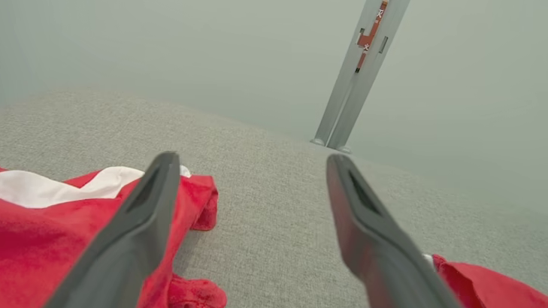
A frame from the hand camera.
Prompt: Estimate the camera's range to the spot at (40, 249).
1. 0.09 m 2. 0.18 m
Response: 2.

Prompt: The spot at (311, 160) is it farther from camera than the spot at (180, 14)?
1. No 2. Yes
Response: 1.

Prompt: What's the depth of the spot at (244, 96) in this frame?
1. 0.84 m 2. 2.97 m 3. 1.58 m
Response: 1.

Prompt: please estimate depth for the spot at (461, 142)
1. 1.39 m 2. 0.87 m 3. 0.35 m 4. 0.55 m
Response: 2.

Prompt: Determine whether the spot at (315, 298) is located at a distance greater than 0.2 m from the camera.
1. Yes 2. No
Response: 1.

